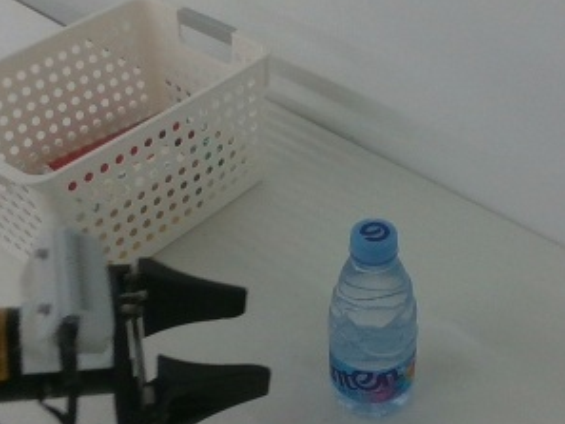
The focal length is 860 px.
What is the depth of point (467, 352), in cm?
71.6
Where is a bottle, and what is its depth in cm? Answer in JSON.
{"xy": [373, 308], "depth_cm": 56.2}
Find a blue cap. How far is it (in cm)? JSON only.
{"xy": [373, 234], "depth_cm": 54.7}
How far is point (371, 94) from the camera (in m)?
0.88
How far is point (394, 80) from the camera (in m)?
0.84
